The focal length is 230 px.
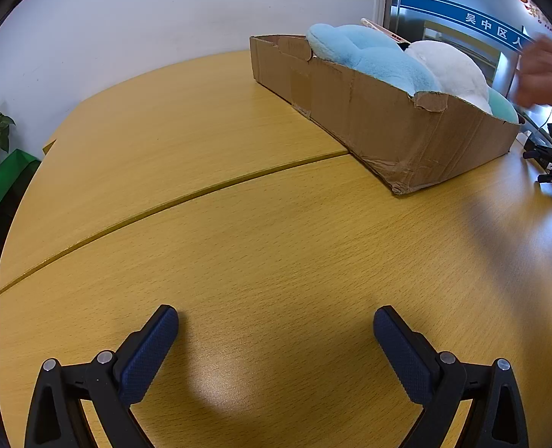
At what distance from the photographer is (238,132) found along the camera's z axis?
0.234 meters

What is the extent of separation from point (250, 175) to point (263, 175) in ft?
0.036

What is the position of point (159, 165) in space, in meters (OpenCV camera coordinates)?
(-0.113, -0.058, 0.201)

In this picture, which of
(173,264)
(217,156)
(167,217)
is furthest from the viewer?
(217,156)

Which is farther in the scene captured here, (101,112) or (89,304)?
(101,112)

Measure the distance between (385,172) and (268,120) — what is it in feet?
0.483

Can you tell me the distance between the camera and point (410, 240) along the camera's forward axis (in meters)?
0.147

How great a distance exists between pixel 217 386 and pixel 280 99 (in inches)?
13.16

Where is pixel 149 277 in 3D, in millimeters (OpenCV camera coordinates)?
(-80, 33, 129)

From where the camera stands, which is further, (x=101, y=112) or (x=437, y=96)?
(x=101, y=112)

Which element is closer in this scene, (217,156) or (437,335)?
(437,335)

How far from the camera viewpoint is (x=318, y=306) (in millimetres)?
119

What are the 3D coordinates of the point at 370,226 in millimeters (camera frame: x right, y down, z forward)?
(67, 1, 155)

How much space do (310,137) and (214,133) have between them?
10.2 cm

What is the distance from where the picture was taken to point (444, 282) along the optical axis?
0.125 metres

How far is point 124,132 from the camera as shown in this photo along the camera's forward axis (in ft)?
0.858

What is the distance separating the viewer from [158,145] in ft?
0.744

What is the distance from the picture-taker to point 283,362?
101 millimetres

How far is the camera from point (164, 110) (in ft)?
0.981

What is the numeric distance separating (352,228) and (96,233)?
0.656 feet

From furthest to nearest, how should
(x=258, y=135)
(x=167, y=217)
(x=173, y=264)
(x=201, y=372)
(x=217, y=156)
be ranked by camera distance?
(x=258, y=135) > (x=217, y=156) > (x=167, y=217) > (x=173, y=264) > (x=201, y=372)

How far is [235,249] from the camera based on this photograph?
0.470 ft

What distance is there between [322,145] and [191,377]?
21.7cm
